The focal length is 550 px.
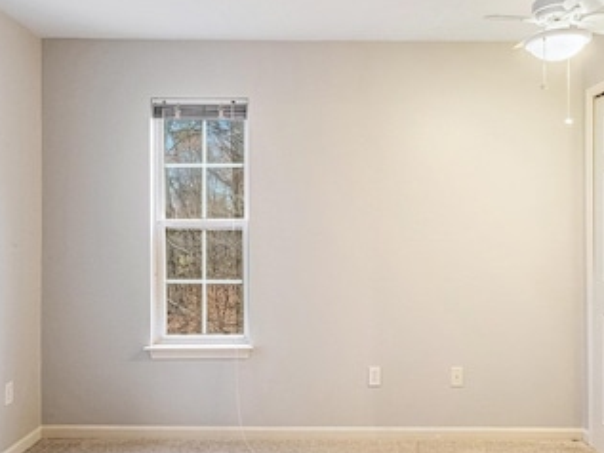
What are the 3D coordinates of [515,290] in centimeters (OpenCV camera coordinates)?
(138, 41, 351)

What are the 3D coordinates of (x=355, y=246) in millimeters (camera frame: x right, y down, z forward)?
(351, 132, 3568)

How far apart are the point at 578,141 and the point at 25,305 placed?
362 cm

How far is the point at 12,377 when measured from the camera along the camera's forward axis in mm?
3321

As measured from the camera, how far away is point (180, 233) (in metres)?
3.73

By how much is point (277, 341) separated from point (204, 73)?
5.91 ft

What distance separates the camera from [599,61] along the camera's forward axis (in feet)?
10.7

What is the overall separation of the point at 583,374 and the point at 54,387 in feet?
11.1

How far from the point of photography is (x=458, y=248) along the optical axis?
3534mm

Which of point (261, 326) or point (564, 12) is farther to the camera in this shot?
point (261, 326)

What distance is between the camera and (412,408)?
139 inches

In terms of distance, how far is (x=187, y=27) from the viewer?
339cm

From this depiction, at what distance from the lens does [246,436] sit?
11.6ft

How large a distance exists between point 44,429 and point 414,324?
2.48 meters

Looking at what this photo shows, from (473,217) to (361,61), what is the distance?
1.24m

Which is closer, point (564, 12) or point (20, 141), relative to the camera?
point (564, 12)

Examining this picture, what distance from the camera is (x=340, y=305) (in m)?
3.57

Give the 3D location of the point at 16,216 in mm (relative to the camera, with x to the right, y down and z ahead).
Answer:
(-1707, -60, 3389)

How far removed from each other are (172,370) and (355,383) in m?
1.19

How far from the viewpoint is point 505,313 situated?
3.51 m

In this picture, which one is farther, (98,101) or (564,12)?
(98,101)
